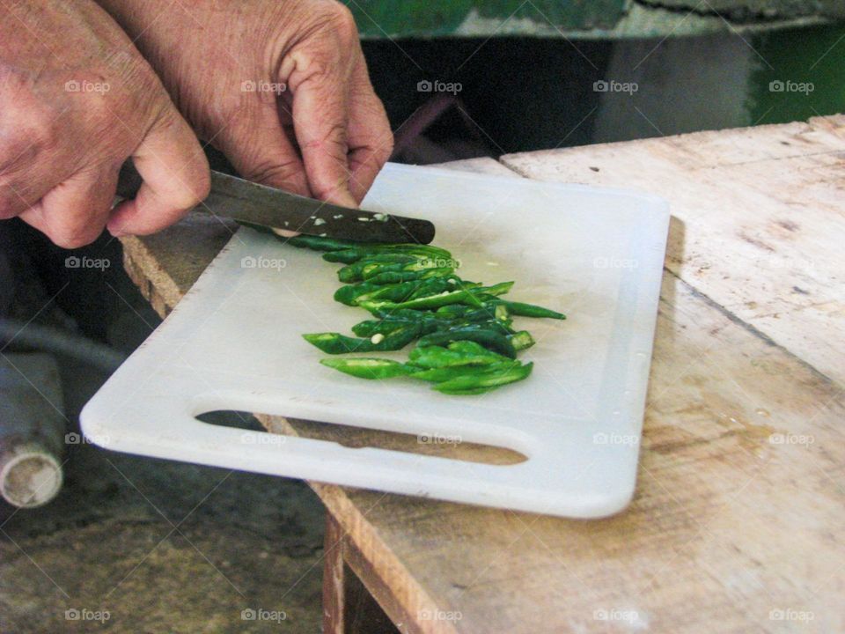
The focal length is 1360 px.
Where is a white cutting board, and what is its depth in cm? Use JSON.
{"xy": [522, 416], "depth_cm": 49.0}
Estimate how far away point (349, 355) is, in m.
0.52
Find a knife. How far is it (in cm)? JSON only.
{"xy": [294, 211], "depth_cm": 58.2}
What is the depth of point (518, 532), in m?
0.45
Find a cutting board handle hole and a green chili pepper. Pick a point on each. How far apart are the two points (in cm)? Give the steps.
Cutting board handle hole: pixel (368, 437), depth ~ 48.4 cm
Green chili pepper: pixel (363, 343), depth ~ 52.0 cm
Difference across the image ~ 3.3 cm
Depth difference = 52.0 - 48.4 = 3.6 cm
Total distance = sqrt(difference across the image**2 + depth difference**2) = sqrt(3.3**2 + 3.6**2) = 4.9 cm
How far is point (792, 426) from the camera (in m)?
0.50
